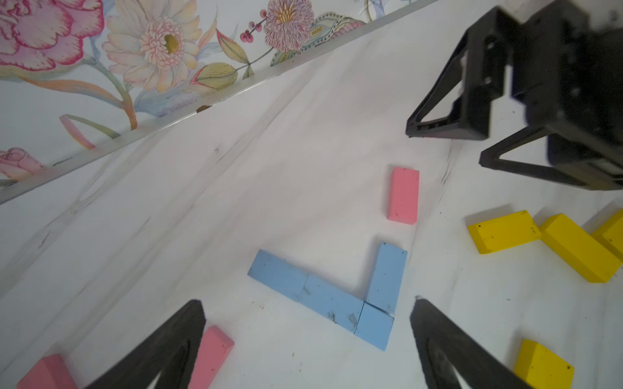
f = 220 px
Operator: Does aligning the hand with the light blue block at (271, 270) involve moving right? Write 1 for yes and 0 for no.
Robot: 0
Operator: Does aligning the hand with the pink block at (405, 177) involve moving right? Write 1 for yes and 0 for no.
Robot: 1
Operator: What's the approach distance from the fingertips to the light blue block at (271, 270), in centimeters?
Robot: 10.8 cm.
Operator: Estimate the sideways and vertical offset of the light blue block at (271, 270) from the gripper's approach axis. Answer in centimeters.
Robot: Left: 4.0 cm; down: 8.8 cm.
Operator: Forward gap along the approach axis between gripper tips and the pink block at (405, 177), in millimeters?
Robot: 177 mm.
